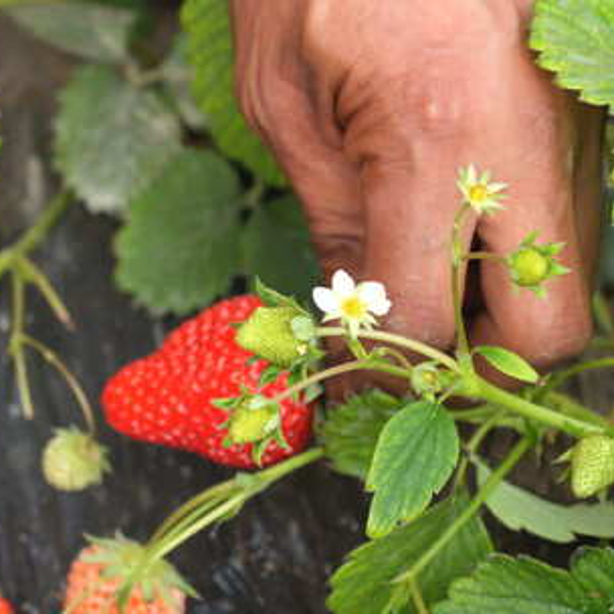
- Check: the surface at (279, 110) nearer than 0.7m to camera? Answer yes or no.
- yes
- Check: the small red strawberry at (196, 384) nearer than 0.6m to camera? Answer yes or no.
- yes
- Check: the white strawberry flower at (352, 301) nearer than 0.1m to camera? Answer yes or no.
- no
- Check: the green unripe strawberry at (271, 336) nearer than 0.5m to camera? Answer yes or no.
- yes
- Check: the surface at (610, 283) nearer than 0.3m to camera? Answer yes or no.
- no
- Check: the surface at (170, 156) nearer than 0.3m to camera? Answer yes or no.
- no
